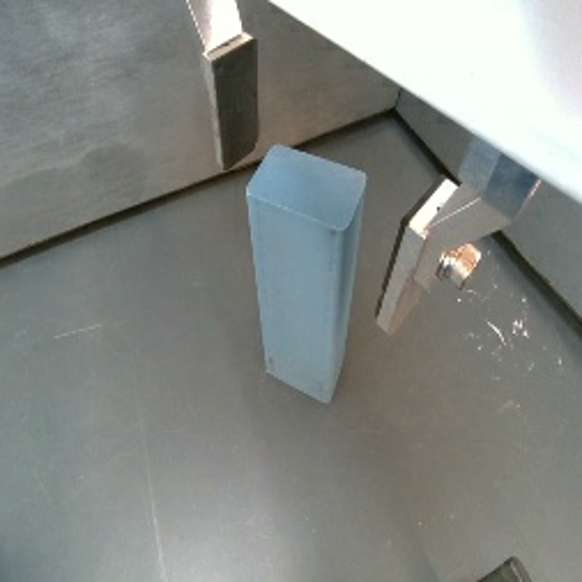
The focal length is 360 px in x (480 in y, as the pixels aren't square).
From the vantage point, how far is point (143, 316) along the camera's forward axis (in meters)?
0.233

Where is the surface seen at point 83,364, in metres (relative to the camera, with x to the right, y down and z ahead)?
(-0.127, 0.034, 0.216)

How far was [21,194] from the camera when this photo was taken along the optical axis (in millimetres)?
249

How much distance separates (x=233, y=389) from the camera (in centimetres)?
20.7

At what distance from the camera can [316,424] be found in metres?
0.196

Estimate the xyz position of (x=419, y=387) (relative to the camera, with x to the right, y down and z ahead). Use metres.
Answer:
(0.073, 0.041, 0.205)

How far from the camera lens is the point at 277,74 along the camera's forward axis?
0.936ft

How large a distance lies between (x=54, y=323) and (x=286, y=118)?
20.8 cm

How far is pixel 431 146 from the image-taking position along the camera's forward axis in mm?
301

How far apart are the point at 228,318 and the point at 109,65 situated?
166 mm

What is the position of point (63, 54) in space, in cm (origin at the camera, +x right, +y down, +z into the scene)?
(-16.0, -12.5, 24.8)

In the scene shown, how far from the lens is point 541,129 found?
6.2 cm

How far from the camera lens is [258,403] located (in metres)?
0.203

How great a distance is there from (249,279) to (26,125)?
6.93 inches

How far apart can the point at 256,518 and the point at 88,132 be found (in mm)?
229

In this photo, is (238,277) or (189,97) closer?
(238,277)

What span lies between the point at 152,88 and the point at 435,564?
287 mm

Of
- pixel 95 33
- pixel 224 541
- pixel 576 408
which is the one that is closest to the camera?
pixel 224 541

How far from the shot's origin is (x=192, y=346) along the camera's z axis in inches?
8.70

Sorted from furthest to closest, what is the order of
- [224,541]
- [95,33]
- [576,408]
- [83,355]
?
[95,33], [83,355], [576,408], [224,541]

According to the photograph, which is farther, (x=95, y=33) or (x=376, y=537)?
(x=95, y=33)

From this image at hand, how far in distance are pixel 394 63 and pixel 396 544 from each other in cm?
15.7

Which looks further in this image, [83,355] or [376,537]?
[83,355]
